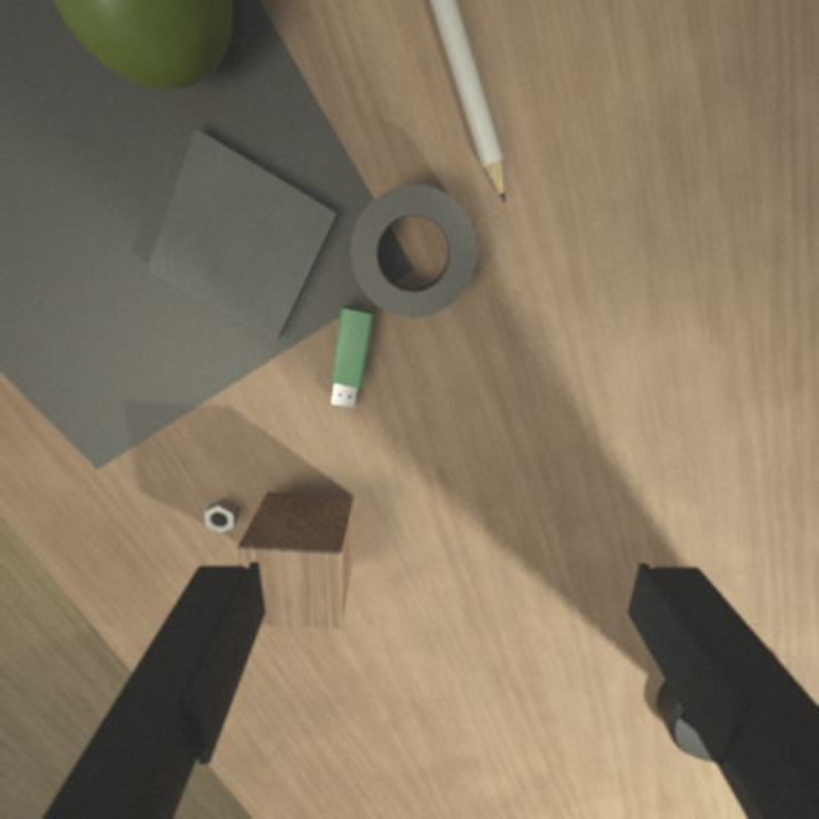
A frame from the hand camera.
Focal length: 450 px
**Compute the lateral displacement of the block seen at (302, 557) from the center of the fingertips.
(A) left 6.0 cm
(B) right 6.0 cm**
A

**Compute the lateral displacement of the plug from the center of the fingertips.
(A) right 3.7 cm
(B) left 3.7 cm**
B

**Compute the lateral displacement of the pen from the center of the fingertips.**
right 1.6 cm

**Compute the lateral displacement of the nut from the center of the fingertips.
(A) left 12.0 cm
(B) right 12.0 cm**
A

